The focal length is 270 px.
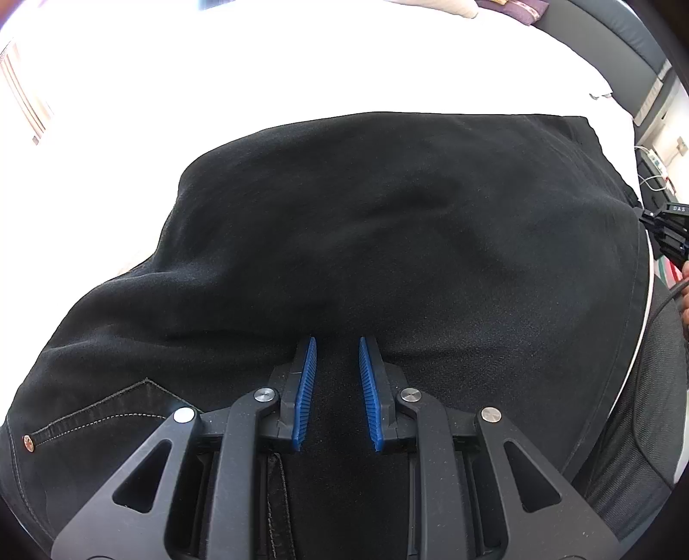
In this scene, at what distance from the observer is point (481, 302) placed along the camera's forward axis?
0.128 metres

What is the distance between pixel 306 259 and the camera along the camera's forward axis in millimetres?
127

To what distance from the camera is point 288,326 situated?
0.124 meters

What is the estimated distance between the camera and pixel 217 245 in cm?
12.5

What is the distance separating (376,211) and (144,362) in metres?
0.148

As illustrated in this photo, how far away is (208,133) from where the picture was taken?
0.168 metres

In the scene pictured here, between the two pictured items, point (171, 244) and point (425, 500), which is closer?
point (425, 500)

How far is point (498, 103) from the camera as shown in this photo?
0.215m

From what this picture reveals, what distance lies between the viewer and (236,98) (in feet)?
0.622

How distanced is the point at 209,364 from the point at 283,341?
0.126 feet

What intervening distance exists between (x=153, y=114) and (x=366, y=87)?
0.217 metres

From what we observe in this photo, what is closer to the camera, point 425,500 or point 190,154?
point 425,500

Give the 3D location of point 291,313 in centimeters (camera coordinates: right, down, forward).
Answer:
(-2.1, 1.7, 12.4)

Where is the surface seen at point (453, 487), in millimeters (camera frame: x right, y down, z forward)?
(25, 44, 39)

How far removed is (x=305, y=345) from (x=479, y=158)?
0.173 m

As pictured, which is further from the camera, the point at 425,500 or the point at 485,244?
the point at 485,244

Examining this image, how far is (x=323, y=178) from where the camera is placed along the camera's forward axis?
14.3 centimetres
